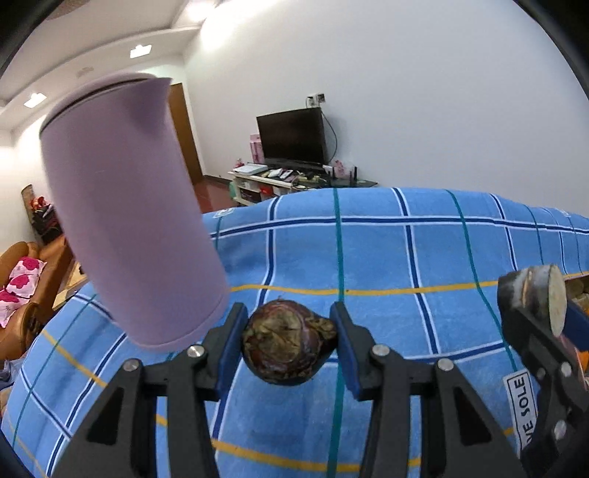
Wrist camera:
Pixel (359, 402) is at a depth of 0.120 m.
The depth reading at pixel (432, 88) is 0.793 m.
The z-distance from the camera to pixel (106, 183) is 0.104 m.
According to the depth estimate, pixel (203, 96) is 2.727 m from the camera.
